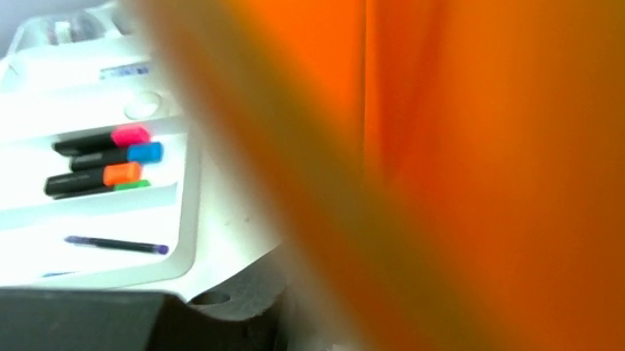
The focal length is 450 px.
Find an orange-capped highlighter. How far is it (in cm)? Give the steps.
Location: (110, 175)
Edges: (45, 187), (141, 169)
Span in pixels = sqrt((141 - 45)**2 + (187 - 169)**2) = 98 px
Physical span ~ 10.8 cm
Depth = focal length * physical span / span in pixels = 450 * 10.8 / 98 = 49.6 cm
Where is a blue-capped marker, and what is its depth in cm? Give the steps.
Location: (149, 152)
Edges: (70, 162), (161, 151)
Span in pixels = sqrt((161 - 70)**2 + (162 - 151)**2) = 92 px
Physical span ~ 10.7 cm
Depth = focal length * physical span / span in pixels = 450 * 10.7 / 92 = 52.3 cm
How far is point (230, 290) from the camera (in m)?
0.08
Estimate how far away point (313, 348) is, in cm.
10.3
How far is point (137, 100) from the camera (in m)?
0.57
